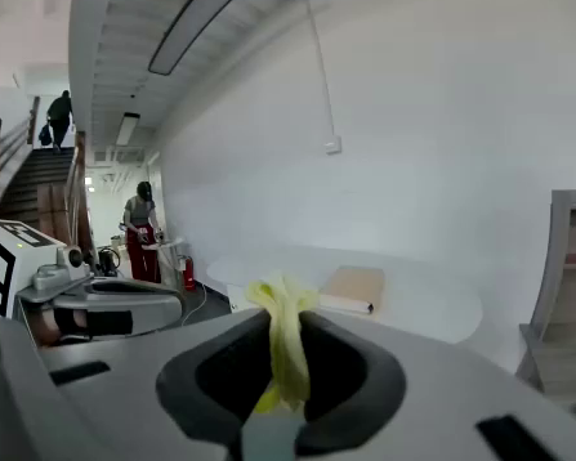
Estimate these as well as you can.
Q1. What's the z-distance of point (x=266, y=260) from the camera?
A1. 103.2cm or so.

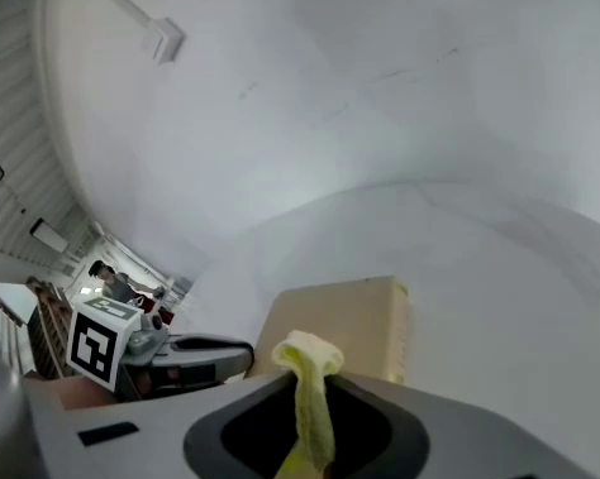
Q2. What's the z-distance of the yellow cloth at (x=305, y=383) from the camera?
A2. 7.6cm or so.

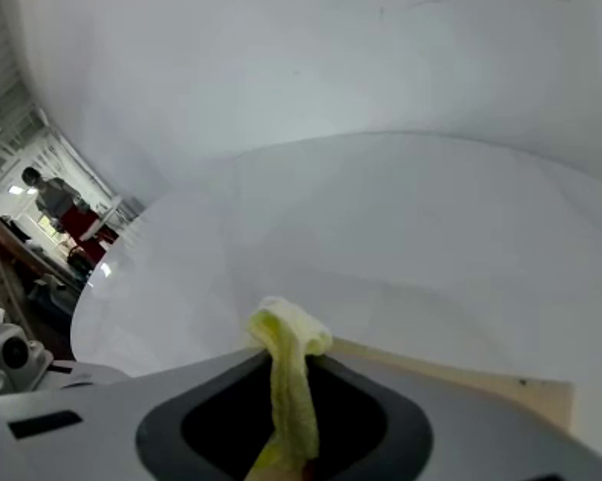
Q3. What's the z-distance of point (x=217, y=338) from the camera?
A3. 20.9cm or so.

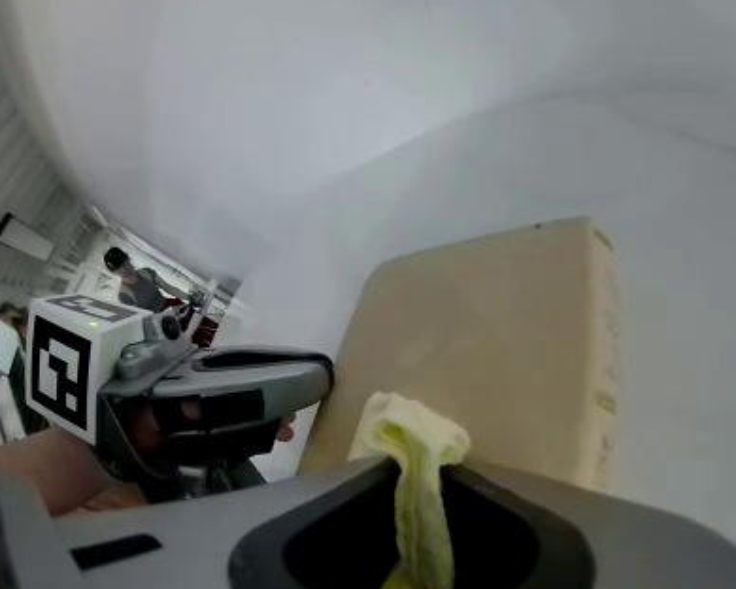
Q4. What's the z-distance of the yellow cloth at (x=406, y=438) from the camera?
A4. 8.9cm or so.

